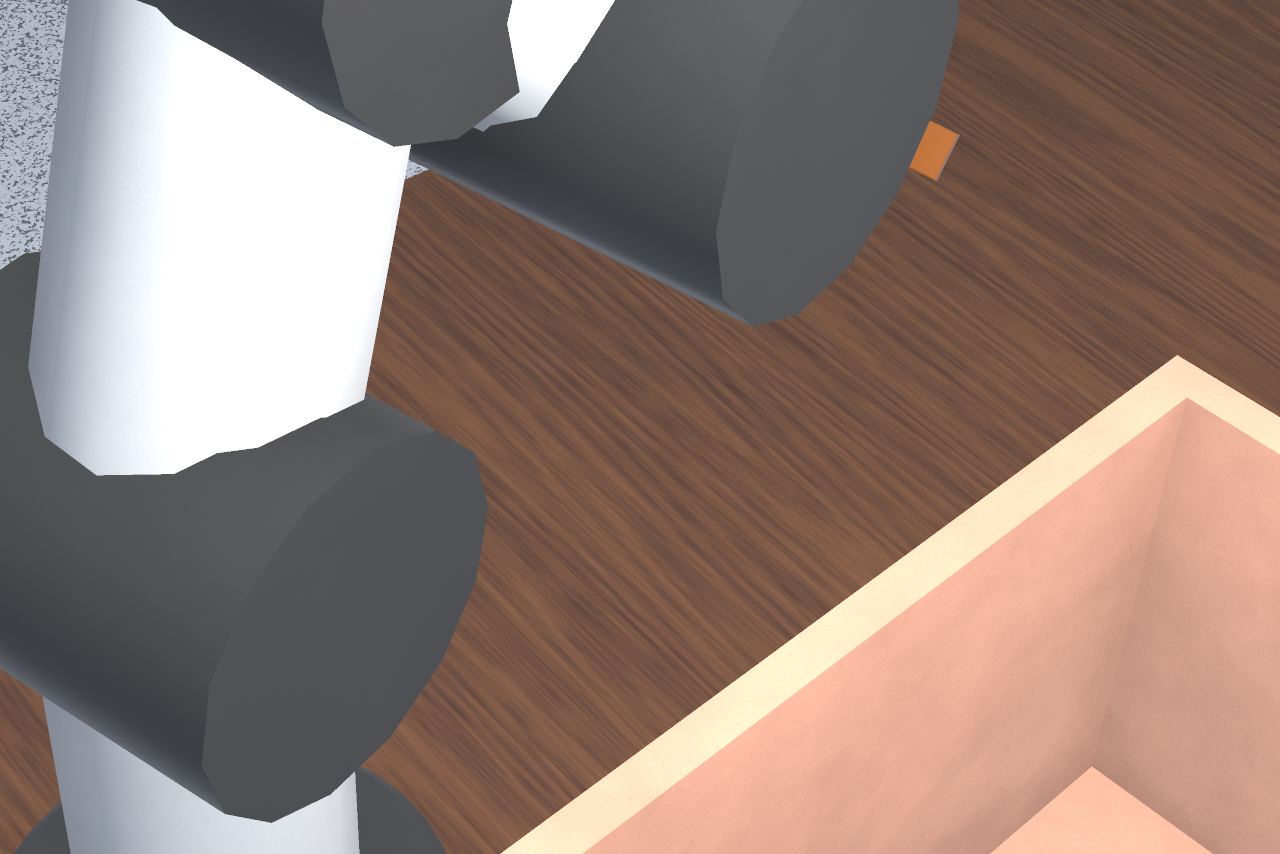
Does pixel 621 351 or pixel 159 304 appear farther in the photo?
pixel 621 351

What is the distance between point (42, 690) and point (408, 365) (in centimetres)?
37.6

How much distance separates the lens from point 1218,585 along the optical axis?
2.470 ft

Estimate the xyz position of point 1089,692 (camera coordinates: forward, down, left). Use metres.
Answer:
(0.798, 0.085, -0.144)

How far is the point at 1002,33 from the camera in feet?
3.83

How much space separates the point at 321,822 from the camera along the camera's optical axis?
26.77 inches

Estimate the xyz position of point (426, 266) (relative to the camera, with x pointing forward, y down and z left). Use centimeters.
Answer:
(102.3, -6.6, 8.7)

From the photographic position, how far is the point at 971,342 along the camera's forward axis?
1.00m

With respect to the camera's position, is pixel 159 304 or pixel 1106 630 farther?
pixel 1106 630

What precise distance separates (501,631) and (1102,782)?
213 millimetres

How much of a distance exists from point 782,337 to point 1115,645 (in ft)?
0.82

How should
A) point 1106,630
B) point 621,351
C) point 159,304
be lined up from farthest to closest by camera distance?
point 621,351
point 1106,630
point 159,304

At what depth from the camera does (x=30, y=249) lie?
199.1 centimetres

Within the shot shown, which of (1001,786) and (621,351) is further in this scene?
(621,351)

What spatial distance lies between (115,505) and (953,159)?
23.31 inches

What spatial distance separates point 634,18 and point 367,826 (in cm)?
31.3

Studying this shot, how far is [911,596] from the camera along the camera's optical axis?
0.66 meters

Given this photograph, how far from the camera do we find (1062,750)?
2.653ft

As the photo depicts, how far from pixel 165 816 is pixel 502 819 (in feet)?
0.61

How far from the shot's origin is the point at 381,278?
1.927 feet

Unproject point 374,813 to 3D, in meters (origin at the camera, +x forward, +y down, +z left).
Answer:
(0.771, 0.119, 0.082)

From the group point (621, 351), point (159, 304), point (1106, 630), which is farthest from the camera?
point (621, 351)

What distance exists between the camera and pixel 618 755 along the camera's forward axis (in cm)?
83.7
